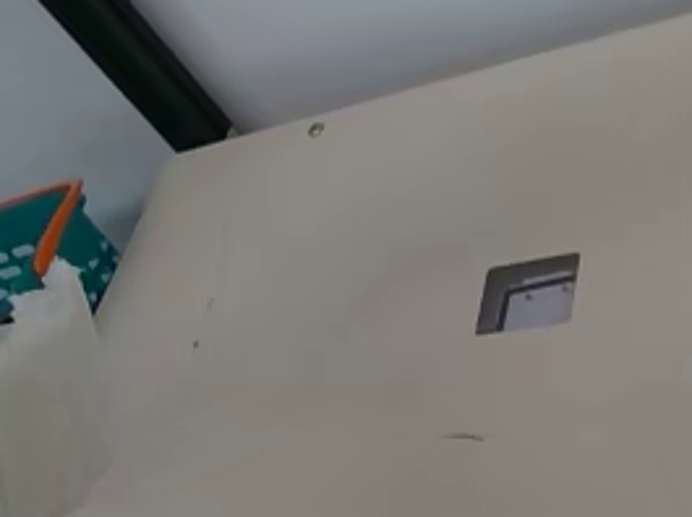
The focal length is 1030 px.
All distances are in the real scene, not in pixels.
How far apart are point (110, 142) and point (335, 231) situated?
35.9 cm

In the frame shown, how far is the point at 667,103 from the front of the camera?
642mm

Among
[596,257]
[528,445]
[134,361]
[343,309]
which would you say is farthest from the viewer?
[134,361]

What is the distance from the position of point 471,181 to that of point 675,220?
0.164 meters

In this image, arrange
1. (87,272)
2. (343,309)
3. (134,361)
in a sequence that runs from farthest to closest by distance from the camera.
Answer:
(87,272), (134,361), (343,309)

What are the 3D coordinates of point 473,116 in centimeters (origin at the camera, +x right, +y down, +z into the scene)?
(9.4, -10.2, 74.7)

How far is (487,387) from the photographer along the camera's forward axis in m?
0.581

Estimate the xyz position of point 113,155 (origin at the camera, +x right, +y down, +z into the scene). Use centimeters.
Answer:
(-22.3, -9.9, 104.2)

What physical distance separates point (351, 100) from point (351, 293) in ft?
0.888

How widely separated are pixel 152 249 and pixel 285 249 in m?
0.154

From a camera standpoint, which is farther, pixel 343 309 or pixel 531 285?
pixel 343 309

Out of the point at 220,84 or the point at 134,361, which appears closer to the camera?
the point at 134,361

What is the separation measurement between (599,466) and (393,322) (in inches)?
7.57

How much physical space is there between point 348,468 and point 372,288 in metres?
0.138

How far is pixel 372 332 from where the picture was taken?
66.3cm

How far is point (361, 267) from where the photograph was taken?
0.710 metres

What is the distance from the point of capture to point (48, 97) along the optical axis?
1.002 metres

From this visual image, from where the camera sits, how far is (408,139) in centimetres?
77.3

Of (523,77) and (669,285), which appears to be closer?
(669,285)

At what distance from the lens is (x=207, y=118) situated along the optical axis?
0.945 m

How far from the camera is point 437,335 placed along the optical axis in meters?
0.628

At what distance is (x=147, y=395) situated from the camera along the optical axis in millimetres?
753

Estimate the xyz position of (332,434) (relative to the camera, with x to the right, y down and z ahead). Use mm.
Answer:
(-7, 108, 627)
